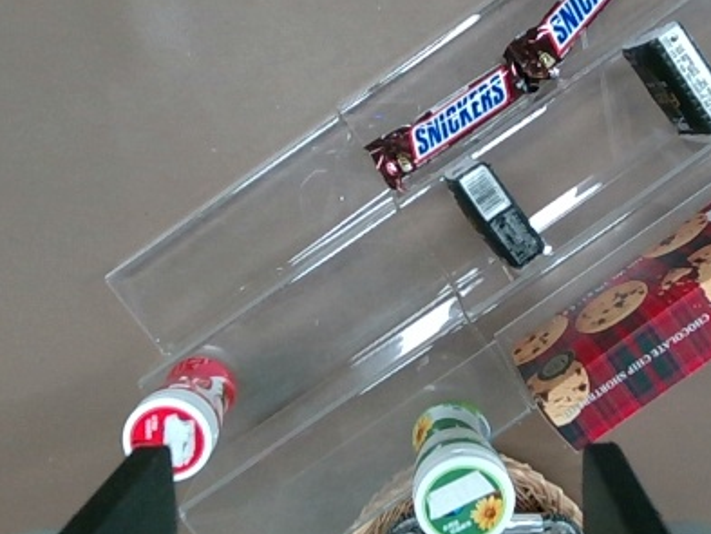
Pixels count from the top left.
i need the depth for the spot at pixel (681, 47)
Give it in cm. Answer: ~42.0 centimetres.
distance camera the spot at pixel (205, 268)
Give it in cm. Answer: ~59.9 centimetres.
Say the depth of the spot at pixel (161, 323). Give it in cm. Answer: ~61.0 centimetres.
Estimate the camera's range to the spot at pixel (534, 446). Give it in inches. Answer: ~24.1 inches.
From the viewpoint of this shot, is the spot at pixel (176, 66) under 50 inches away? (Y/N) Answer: Y.
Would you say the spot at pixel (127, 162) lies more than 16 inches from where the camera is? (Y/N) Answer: Y.
